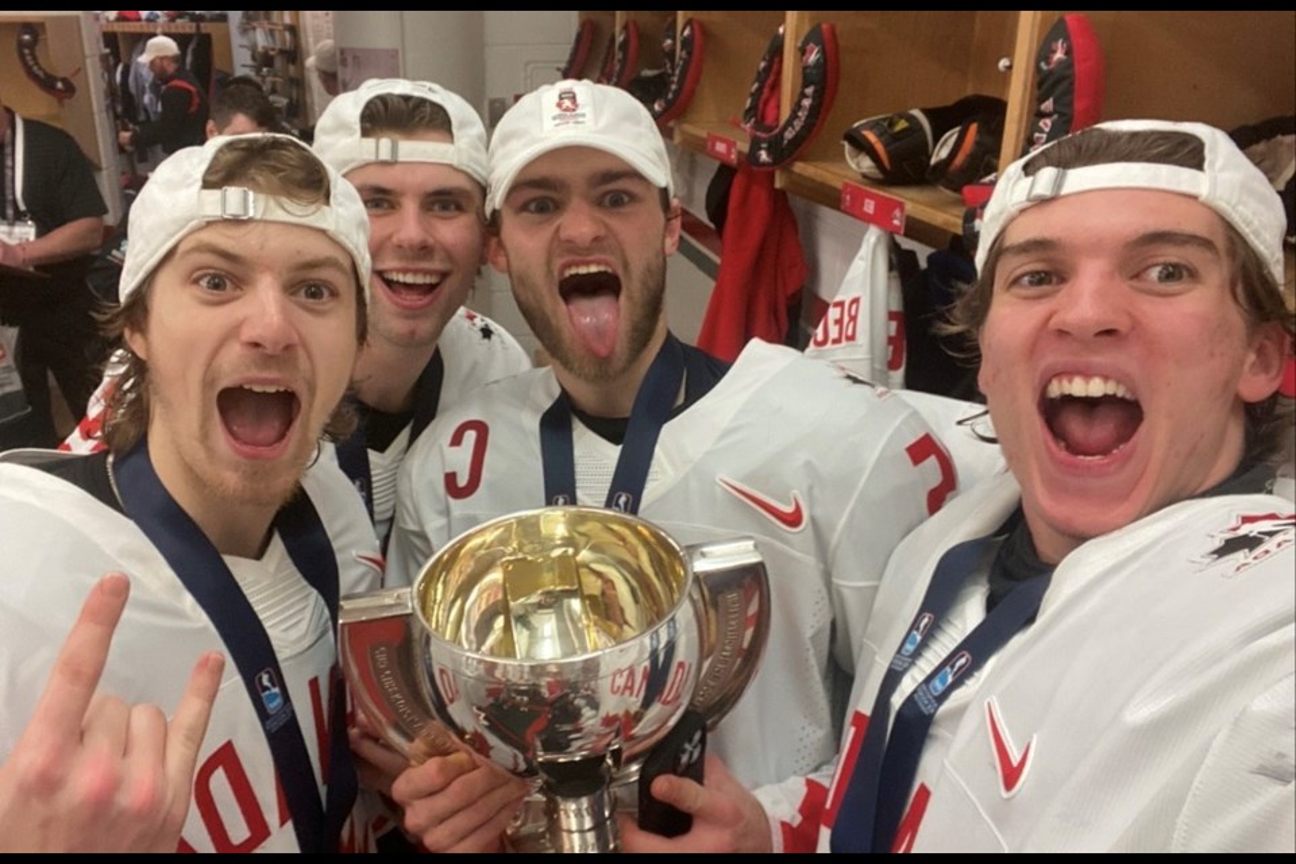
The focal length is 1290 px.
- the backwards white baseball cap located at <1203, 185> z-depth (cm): 94.9
